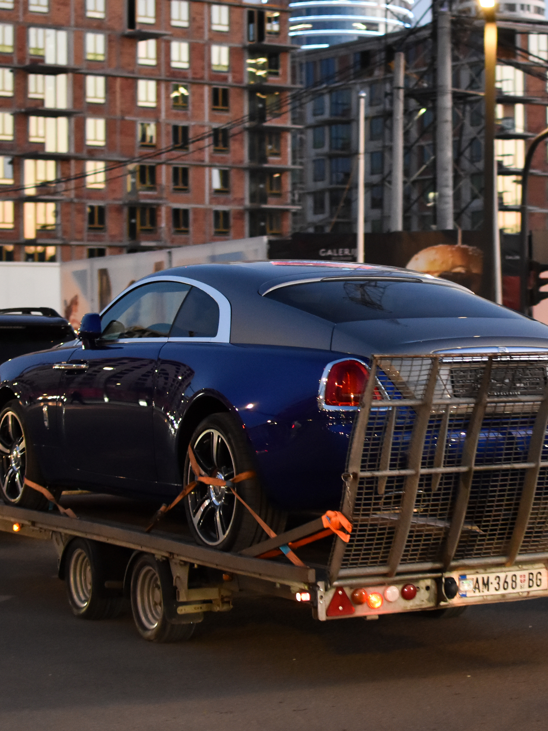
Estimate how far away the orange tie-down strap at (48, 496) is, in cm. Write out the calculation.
Opposite edges: (25, 477), (75, 518)
Physical span ≈ 41.5 cm
Span in pixels = sqrt((75 - 25)^2 + (518 - 477)^2) = 65 px
Focal length ≈ 1350 px
Distance = focal length * physical span / span in pixels = 1350 * 41.5 / 65 = 861.9 cm
